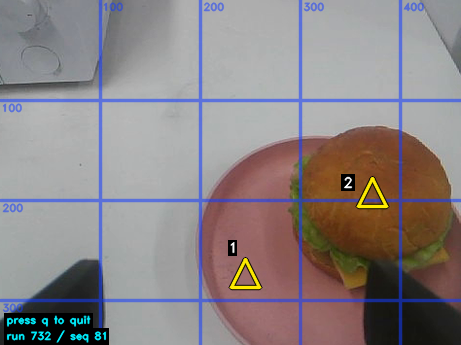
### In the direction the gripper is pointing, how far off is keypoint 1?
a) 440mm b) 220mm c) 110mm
b)

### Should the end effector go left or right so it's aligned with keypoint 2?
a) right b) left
a)

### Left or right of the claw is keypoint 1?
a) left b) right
b)

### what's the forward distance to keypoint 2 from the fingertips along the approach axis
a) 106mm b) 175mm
b)

